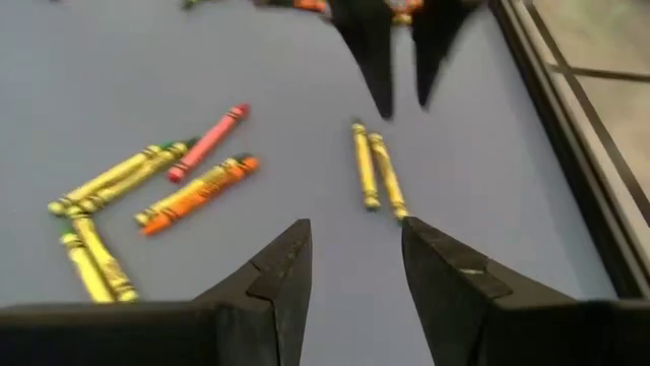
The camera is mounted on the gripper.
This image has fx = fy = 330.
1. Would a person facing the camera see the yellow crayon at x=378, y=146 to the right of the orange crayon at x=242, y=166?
No
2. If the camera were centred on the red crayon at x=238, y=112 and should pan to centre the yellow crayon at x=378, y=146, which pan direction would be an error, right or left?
Left
